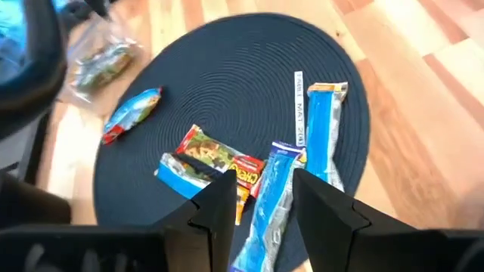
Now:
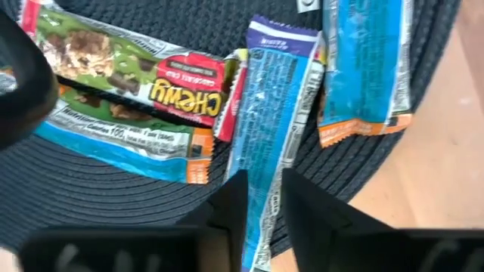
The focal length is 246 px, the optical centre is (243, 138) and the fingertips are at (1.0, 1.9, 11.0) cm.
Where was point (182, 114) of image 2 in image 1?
[239, 181]
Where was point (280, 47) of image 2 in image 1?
[284, 153]
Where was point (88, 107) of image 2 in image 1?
[194, 174]
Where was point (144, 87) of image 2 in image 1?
[226, 165]
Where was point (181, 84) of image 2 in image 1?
[241, 167]
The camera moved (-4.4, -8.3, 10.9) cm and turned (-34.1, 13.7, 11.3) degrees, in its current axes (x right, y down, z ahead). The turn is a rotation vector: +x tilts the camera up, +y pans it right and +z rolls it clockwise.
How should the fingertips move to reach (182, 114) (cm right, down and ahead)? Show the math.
In image 1: (239, 181)
Lens distortion: small
With the camera's turn undone = (239, 181) rotated by (34.1, -13.7, -11.3) degrees = (168, 33)
Parallax in y = 33 − 114 = -81 px
Pixels from centre = 33 − 138 = -105 px
Depth = (focal length × move down − pixels from centre × move ahead) / parallax = (246 × (-8.3) − (-105) × 10.9) / (-81) = (-2041.8 − (-1144.5)) / (-81) = -897.3 / (-81) = 11.1 cm
Right of the camera = (x − centre x) × depth / focal length = (182 − 243) × 11.1 / 246 = -2.8 cm
Down from the camera = (y − centre y) × depth / focal length = (114 − 138) × 11.1 / 246 = -1.1 cm
From the fingertips = (right, down, depth) − fingertips = (-2.8, -1.1, 11.1) − (1.0, 1.9, 11.0) = (-3.8, -3.0, 0.1) cm
Would the fingertips close on that exact spot? no
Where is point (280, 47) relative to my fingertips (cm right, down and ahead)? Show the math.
In image 1: (284, 153)
Lens distortion: small
With the camera's turn undone = (284, 153) rotated by (34.1, -13.7, -11.3) degrees = (211, -10)
Parallax in x = 211 − 280 = -69 px
Pixels from centre = 211 − 243 = -32 px
Depth = (focal length × move right − pixels from centre × move ahead) / parallax = (246 × (-4.4) − (-32) × 10.9) / (-69) = (-1082.4 − (-348.8)) / (-69) = -733.6 / (-69) = 10.6 cm
Right of the camera = (x − centre x) × depth / focal length = (280 − 243) × 10.6 / 246 = 1.6 cm
Down from the camera = (y − centre y) × depth / focal length = (47 − 138) × 10.6 / 246 = -3.9 cm
From the fingertips = (right, down, depth) − fingertips = (1.6, -3.9, 10.6) − (1.0, 1.9, 11.0) = (0.6, -5.8, -0.4) cm
Would the fingertips close on that exact spot? no
